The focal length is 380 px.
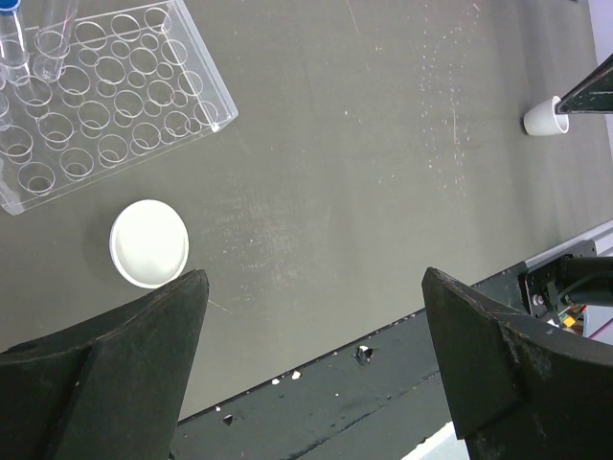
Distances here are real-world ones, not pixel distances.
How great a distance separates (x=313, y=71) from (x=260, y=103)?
0.060 meters

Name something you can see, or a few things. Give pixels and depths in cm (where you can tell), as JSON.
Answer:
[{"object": "rack", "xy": [105, 96], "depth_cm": 22.4}, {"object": "tubes", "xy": [12, 40]}]

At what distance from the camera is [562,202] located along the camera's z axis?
20.60 inches

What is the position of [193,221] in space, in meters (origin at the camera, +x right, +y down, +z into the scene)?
(-0.079, -0.006, 0.250)

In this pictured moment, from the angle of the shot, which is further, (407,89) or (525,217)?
(525,217)

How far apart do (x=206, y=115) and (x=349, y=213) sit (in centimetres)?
13.8

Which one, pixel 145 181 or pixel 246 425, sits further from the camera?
pixel 246 425

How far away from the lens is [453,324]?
116 mm

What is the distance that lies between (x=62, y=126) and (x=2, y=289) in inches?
3.73

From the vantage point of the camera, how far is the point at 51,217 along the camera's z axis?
20.7 centimetres

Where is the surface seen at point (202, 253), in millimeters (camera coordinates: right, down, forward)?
(-73, 15, 252)

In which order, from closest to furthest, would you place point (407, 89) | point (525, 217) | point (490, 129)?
point (407, 89), point (490, 129), point (525, 217)

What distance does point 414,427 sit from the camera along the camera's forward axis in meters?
0.339

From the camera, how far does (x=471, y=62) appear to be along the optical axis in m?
0.426

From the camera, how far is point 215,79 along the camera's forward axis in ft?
0.745

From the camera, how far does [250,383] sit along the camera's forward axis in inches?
10.40

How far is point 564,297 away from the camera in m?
0.474

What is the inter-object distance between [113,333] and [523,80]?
0.560m
